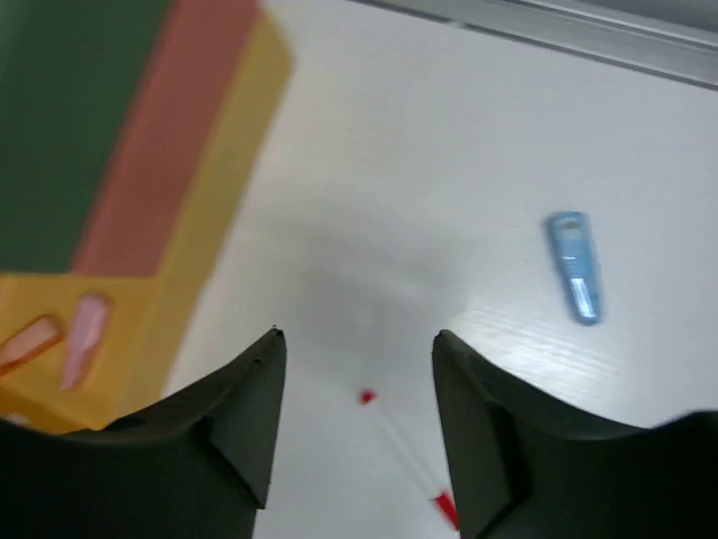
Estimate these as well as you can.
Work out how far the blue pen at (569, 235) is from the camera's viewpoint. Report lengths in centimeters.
Somewhere near 32.4 centimeters.
